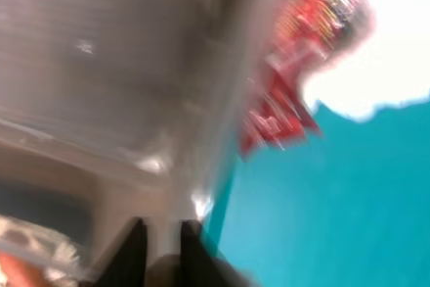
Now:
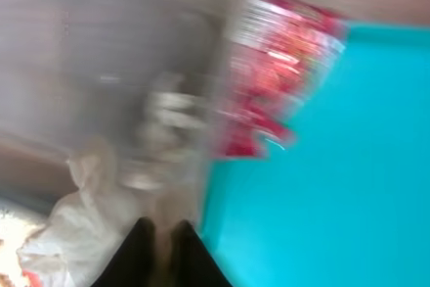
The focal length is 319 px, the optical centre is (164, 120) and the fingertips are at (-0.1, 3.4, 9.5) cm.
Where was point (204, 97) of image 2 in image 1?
[213, 72]
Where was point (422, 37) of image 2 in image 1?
out of view
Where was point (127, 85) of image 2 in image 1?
[112, 56]
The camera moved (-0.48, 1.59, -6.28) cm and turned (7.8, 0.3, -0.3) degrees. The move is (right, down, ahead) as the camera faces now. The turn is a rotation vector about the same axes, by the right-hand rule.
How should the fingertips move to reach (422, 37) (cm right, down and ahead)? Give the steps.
Same point in image 1: out of view, so can't triangulate
Estimated depth ≈ 23.3 cm
Right of the camera ≈ 19.2 cm
Down from the camera ≈ -6.1 cm
Offset = (right, down, depth) − fingertips = (19.2, -6.1, 23.3) − (-0.1, 3.4, 9.5) = (19.3, -9.5, 13.8) cm
Would the fingertips close on that exact spot? no
